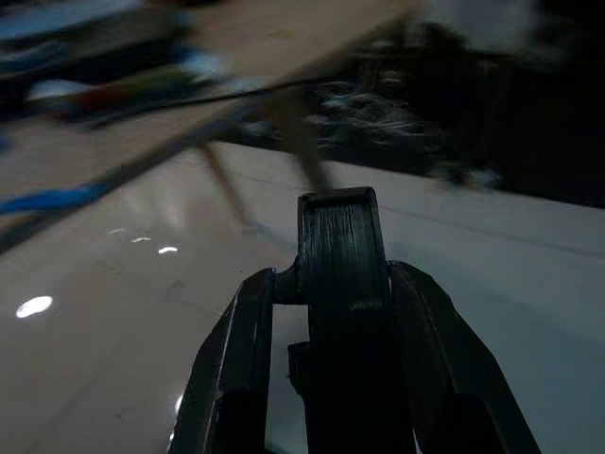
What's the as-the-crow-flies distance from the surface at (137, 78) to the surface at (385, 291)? About 13.5 inches
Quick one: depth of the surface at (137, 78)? About 14.0 inches
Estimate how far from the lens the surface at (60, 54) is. About 14.6 inches
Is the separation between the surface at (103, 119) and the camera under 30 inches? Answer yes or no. Yes
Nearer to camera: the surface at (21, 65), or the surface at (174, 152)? The surface at (174, 152)
